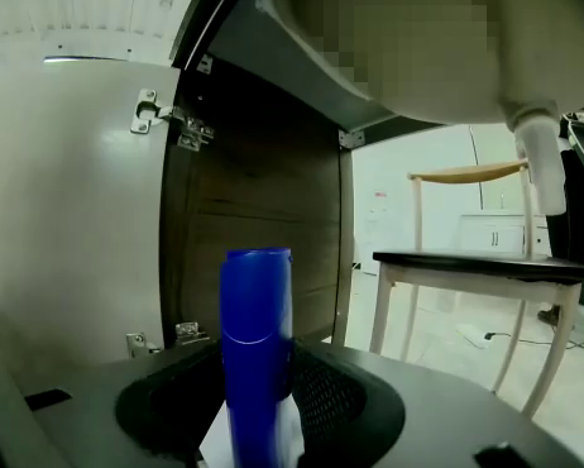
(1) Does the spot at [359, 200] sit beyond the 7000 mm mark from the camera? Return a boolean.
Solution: false
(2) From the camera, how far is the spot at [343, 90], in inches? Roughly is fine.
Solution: 14 in
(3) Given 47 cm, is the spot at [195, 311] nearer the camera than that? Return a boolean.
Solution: true
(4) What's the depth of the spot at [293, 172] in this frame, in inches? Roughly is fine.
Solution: 14 in
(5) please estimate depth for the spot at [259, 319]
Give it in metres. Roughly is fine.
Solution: 0.08 m
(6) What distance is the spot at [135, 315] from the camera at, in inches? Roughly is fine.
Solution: 6 in
